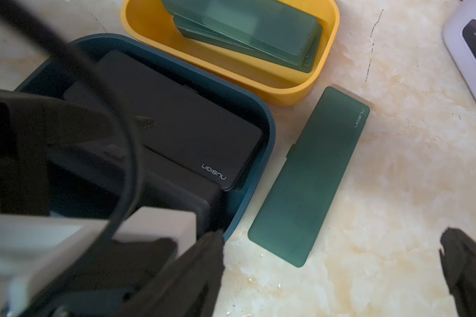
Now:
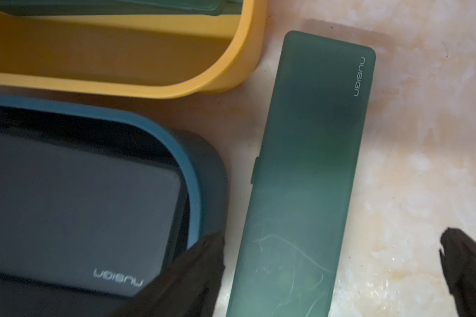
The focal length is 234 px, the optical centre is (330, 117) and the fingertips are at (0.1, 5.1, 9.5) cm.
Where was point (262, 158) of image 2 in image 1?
[296, 145]
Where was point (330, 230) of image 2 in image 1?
[323, 199]
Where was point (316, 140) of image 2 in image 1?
[328, 145]
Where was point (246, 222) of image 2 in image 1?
[276, 179]
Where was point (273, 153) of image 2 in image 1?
[303, 145]
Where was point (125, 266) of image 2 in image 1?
[218, 168]
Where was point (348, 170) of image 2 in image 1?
[340, 170]
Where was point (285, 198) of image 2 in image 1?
[302, 172]
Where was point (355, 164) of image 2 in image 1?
[344, 169]
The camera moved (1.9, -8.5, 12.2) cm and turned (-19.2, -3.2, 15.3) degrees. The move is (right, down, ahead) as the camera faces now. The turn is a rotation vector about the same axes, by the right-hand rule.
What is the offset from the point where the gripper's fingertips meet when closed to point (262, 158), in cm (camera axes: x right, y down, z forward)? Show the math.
Match in image 1: (296, 145)
Lens distortion: small
With the camera's turn undone = (296, 145) rotated by (19.2, 3.2, -15.3) degrees = (307, 73)
Shift in y = 73 - 158 = -85 px
Pixels from centre = 73 - 117 = -44 px
Depth = (focal length × move down - pixels from centre × move ahead) / shift = (234 × (-8.5) - (-44) × 12.2) / (-85) = (-1989 - (-536.8)) / (-85) = -1452.2 / (-85) = 17.1 cm
Right of the camera ≈ -4.9 cm
Down from the camera ≈ 2.8 cm
Offset = (right, down, depth) - fingertips = (-4.9, 2.8, 17.1) - (0.1, 5.1, 9.5) = (-5.0, -2.3, 7.6) cm
Would closing now pinch that exact spot? no
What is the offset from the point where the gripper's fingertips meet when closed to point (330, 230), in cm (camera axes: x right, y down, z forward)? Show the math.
Match in image 1: (323, 199)
Lens distortion: small
With the camera's turn undone = (323, 199) rotated by (19.2, 3.2, -15.3) degrees = (347, 116)
Shift in y = 116 - 230 = -114 px
Pixels from centre = 116 - 117 = -1 px
Depth = (focal length × move down - pixels from centre × move ahead) / shift = (234 × (-8.5) - (-1) × 12.2) / (-114) = (-1989 - (-12.2)) / (-114) = -1976.8 / (-114) = 17.3 cm
Right of the camera ≈ 0.0 cm
Down from the camera ≈ 7.8 cm
Offset = (right, down, depth) - fingertips = (0.0, 7.8, 17.3) - (0.1, 5.1, 9.5) = (-0.1, 2.7, 7.8) cm
Would closing now pinch that exact spot? no
